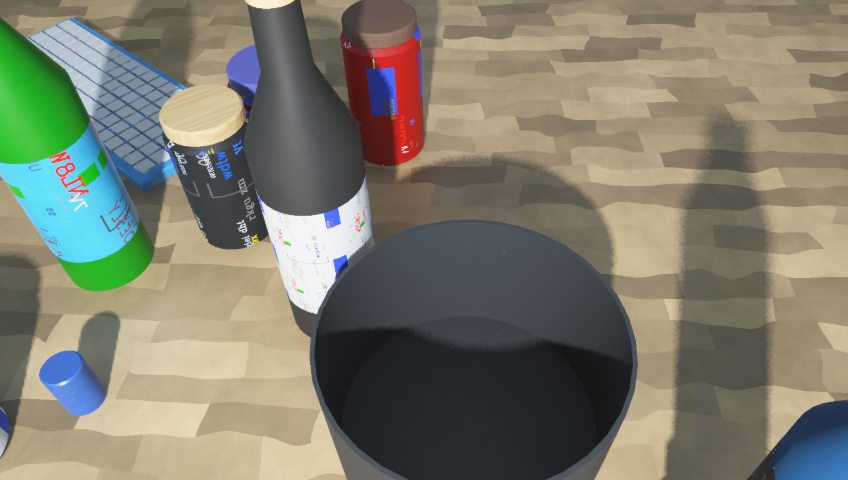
In the real scene, the jar at (384,78) and the cylinder at (73,383) are separated by 35.4 centimeters, point to point.
The spot at pixel (202,151) is at a depth of 52.5 centimeters.
From the lens, the cylinder at (73,383) is about 47.8 centimeters away.
Relative to the camera, the jar at (384,78) sits at a depth of 60.2 centimeters.
The Euclidean distance from the spot at pixel (501,435) to the spot at pixel (326,346) measures 14.7 centimeters.
The distance from the camera to the spot at pixel (129,234) is 57.2 centimeters.
